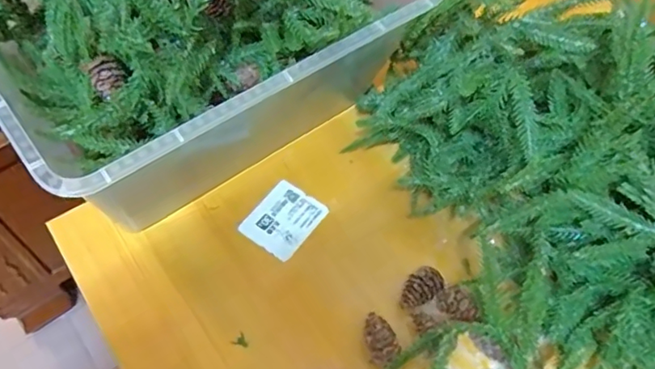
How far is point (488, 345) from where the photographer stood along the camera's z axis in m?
0.367

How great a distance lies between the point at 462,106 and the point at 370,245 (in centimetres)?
13.4

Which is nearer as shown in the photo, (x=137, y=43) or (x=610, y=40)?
(x=137, y=43)

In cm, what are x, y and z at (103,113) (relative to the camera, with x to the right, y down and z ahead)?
(-13.8, -4.4, 33.5)

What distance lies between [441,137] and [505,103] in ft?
0.179

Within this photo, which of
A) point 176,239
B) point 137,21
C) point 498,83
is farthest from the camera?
point 176,239

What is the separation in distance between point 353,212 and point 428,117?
0.099m

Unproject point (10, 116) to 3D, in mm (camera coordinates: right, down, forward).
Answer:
(-169, -36, 289)

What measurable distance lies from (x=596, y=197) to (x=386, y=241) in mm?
161

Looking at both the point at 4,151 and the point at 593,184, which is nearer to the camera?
the point at 593,184

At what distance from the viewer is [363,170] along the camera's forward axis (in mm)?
466

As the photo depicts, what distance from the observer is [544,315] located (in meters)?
0.367

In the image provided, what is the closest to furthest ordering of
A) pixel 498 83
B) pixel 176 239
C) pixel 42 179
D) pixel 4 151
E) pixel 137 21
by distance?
1. pixel 42 179
2. pixel 137 21
3. pixel 498 83
4. pixel 176 239
5. pixel 4 151

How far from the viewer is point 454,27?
40.1 centimetres

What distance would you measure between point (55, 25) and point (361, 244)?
277mm

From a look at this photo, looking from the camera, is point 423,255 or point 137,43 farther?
point 423,255

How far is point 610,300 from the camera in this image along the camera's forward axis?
364 millimetres

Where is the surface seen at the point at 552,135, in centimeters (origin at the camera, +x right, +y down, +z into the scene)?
(16.9, -3.7, 40.7)

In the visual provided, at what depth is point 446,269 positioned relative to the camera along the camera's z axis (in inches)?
16.72

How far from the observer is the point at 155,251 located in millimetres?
431

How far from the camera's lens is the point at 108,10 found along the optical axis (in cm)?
34.4

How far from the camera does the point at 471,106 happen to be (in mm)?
397

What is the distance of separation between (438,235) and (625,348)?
5.87 inches
